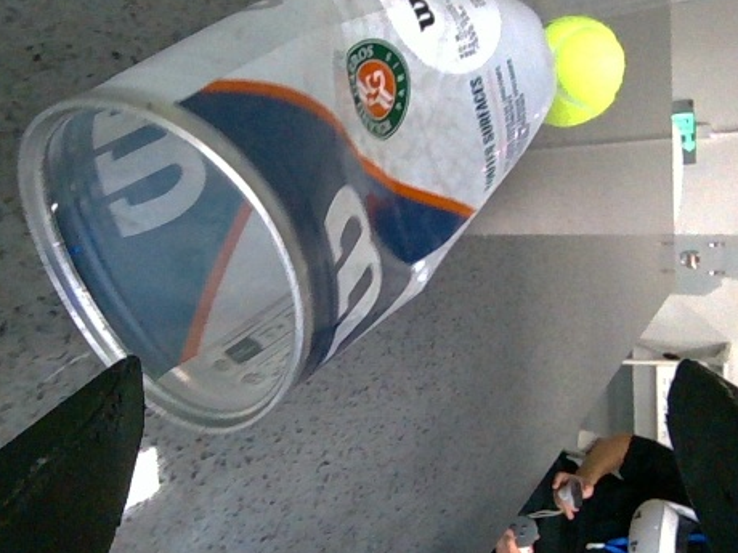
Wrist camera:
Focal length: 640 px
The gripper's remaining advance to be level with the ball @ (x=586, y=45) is 12.1 inches.
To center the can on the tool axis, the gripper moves 1.0 inches left and 0.9 inches up.
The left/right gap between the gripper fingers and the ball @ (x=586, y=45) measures 5.4 inches right.
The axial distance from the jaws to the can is 0.9 inches.
